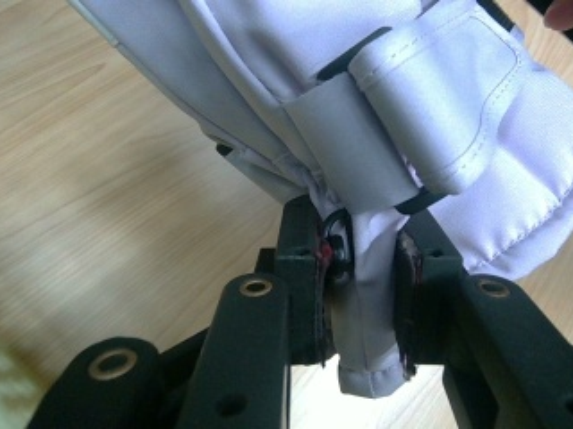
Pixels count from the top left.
<question>I need the actual distance from pixel x=296, y=199 to pixel x=29, y=140, not the on-screen one. In inches, please.</question>
<answer>roughly 8 in</answer>
<question>I need the actual distance from pixel x=248, y=159 to pixel x=97, y=79, not the on-screen one. In inches, please.</question>
<answer>roughly 8 in</answer>
<question>I need the actual distance from pixel x=222, y=245 to pixel x=290, y=181, not the on-screen one. In inches, please.</question>
<answer>roughly 6 in</answer>
<question>Which one is farther, camera-wise: pixel x=222, y=245 or pixel x=296, y=199?</question>
<answer>pixel x=222, y=245</answer>
<question>Along the viewing direction, how far away is pixel x=290, y=181? In inches, please.</question>
<answer>roughly 4 in</answer>
<question>If you measured from the camera, would pixel x=394, y=310 or pixel x=97, y=79 be closer?</question>
<answer>pixel x=394, y=310</answer>
